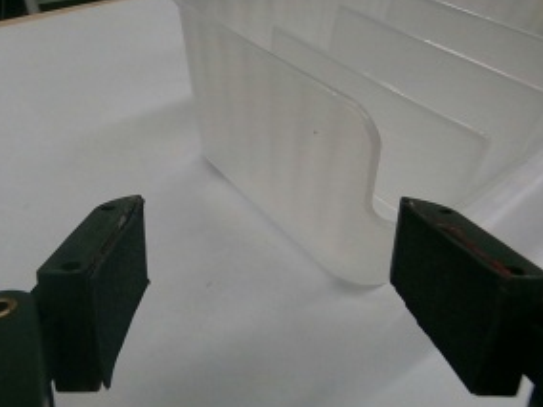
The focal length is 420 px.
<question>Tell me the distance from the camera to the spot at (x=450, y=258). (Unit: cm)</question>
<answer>8.4 cm.</answer>
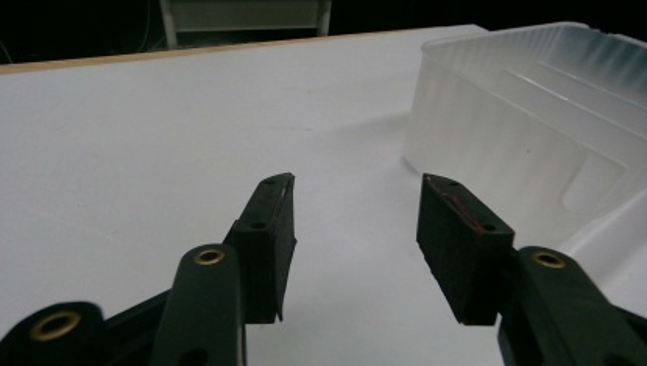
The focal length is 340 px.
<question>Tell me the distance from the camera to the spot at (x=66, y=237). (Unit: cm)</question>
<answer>19.1 cm.</answer>
